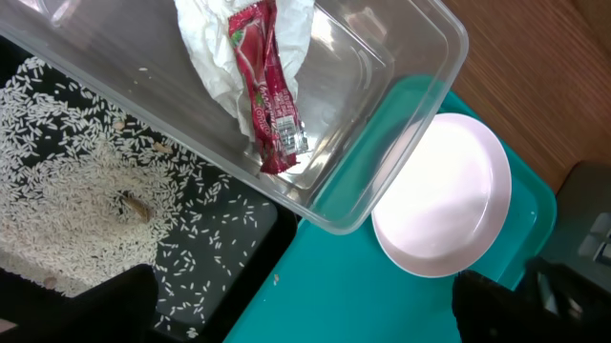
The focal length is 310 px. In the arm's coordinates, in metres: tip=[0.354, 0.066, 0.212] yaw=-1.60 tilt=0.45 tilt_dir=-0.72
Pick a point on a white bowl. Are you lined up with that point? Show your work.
White bowl: at (442, 208)
Where the gripper would land: (241, 181)
Error right in the picture: about 0.234 m
Error up in the picture: about -0.040 m
Picture right, in the arm's axes = (cos(yaw), sin(yaw)) = (cos(-1.60), sin(-1.60)) = (-0.029, -1.000)
Picture up, in the arm's axes = (-sin(yaw), cos(yaw)) = (1.000, -0.029)
Move = error right * picture right + error up * picture up = 0.234 * (-0.029, -1.000) + (-0.040) * (1.000, -0.029) = (-0.047, -0.233) m
New position = tip + move = (0.354, 0.066) + (-0.047, -0.233) = (0.307, -0.167) m
Length of the move = sqrt((-0.047)^2 + (-0.233)^2) = 0.238 m
Lined up (within 0.02 m)? 0.238 >= 0.02, so no
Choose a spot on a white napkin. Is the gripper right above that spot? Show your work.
White napkin: at (204, 14)
Where the gripper would land: (241, 181)
Error right in the picture: about -0.029 m
Error up in the picture: about 0.137 m
Picture right, in the arm's axes = (cos(yaw), sin(yaw)) = (cos(-1.60), sin(-1.60)) = (-0.029, -1.000)
Picture up, in the arm's axes = (-sin(yaw), cos(yaw)) = (1.000, -0.029)
Move = error right * picture right + error up * picture up = -0.029 * (-0.029, -1.000) + 0.137 * (1.000, -0.029) = (0.138, 0.025) m
New position = tip + move = (0.354, 0.066) + (0.138, 0.025) = (0.492, 0.091) m
Length of the move = sqrt(0.138^2 + 0.025^2) = 0.140 m
Lined up (within 0.02 m)? 0.140 >= 0.02, so no
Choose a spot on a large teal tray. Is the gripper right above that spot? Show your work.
Large teal tray: at (345, 298)
Where the gripper would land: (241, 181)
Error right in the picture: about 0.112 m
Error up in the picture: about -0.138 m
Picture right, in the arm's axes = (cos(yaw), sin(yaw)) = (cos(-1.60), sin(-1.60)) = (-0.029, -1.000)
Picture up, in the arm's axes = (-sin(yaw), cos(yaw)) = (1.000, -0.029)
Move = error right * picture right + error up * picture up = 0.112 * (-0.029, -1.000) + (-0.138) * (1.000, -0.029) = (-0.141, -0.108) m
New position = tip + move = (0.354, 0.066) + (-0.141, -0.108) = (0.213, -0.042) m
Length of the move = sqrt((-0.141)^2 + (-0.108)^2) = 0.178 m
Lined up (within 0.02 m)? 0.178 >= 0.02, so no
